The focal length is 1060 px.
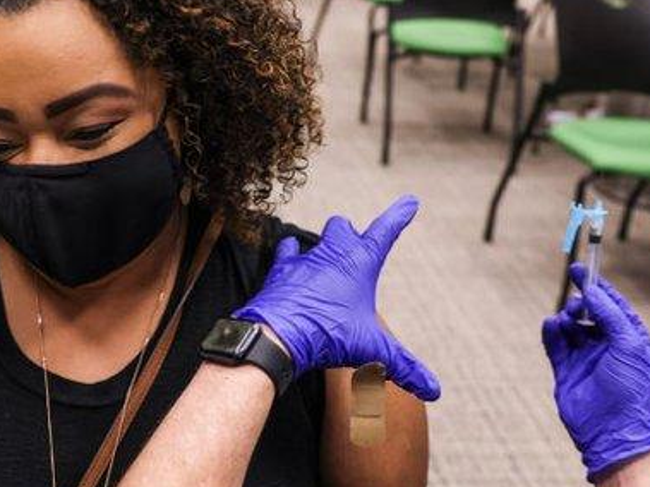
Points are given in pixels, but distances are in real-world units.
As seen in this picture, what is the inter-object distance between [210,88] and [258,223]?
168mm

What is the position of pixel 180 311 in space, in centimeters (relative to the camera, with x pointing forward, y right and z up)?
(111, -15, -7)

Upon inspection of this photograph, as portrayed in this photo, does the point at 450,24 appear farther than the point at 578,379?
Yes

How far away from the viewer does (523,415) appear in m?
2.78

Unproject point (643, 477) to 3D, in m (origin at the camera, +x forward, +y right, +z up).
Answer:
(1.12, 0.32, -0.24)

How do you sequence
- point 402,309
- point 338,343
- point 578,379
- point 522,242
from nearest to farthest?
point 338,343 → point 578,379 → point 402,309 → point 522,242

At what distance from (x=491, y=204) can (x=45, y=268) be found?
9.64 feet

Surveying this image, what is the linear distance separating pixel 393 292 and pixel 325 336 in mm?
2362

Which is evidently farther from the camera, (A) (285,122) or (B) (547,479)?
(B) (547,479)

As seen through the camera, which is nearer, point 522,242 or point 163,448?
point 163,448

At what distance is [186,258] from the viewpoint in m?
1.17

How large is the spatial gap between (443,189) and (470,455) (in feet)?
6.00

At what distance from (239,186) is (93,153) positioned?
0.62 feet

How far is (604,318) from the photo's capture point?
125 centimetres

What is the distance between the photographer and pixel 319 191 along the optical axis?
4.11 meters

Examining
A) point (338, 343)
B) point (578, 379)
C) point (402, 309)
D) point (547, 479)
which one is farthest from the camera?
point (402, 309)

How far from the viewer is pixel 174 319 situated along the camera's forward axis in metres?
1.10

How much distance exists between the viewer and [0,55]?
3.30 feet

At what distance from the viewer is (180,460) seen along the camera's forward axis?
0.82 metres

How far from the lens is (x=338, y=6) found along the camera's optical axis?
7.33m

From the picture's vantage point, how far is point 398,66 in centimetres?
604

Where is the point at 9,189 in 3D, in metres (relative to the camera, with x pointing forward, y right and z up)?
(1.04, -0.32, 0.05)

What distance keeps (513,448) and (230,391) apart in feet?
6.09
